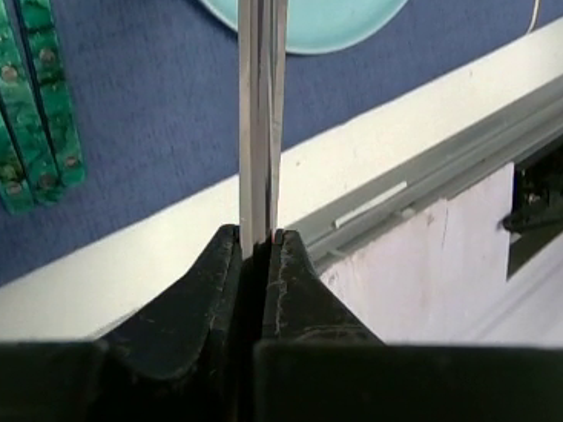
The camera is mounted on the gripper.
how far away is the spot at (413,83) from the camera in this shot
About 15 inches.
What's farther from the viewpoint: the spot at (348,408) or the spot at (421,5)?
The spot at (421,5).
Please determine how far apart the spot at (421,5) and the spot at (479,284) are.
About 10 inches.
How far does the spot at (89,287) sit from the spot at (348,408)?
About 11 inches.
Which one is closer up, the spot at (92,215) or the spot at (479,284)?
The spot at (92,215).
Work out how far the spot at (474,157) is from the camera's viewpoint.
About 19 inches.
